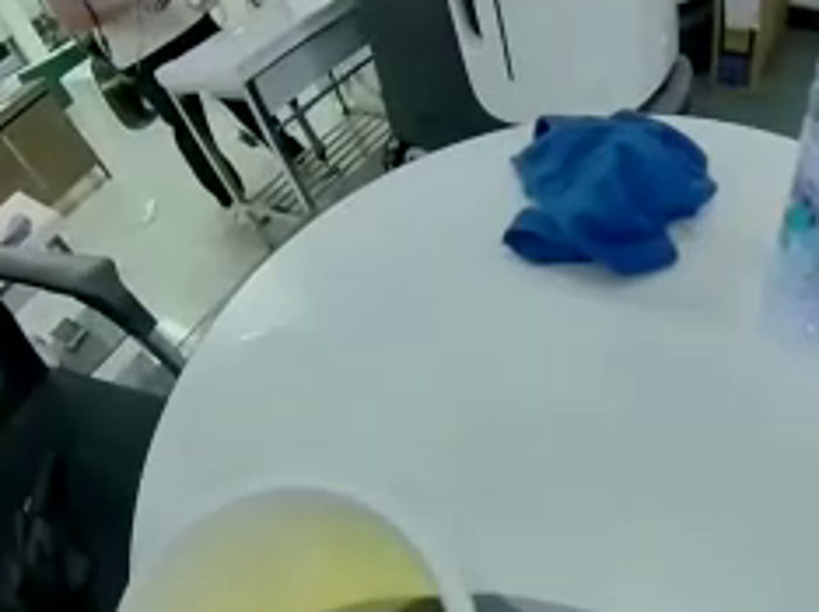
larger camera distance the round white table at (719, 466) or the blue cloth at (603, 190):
blue cloth
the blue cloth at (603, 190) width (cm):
11.3
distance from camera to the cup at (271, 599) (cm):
11.9
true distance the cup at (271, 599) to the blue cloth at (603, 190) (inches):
9.2
